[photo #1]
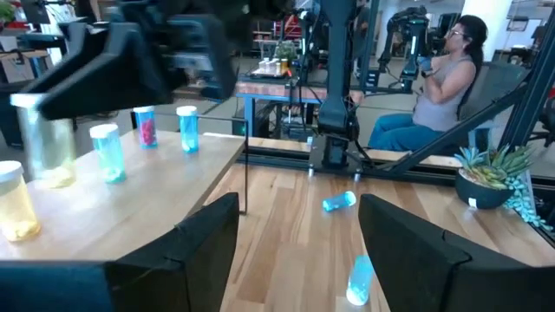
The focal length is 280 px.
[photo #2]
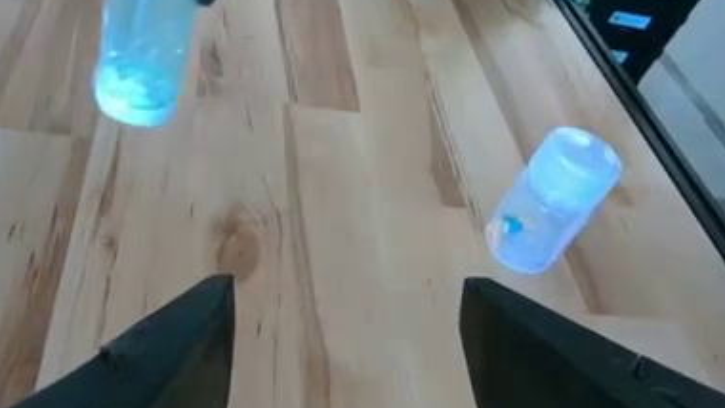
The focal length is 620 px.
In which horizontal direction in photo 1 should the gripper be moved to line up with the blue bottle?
right
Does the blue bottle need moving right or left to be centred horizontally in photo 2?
left
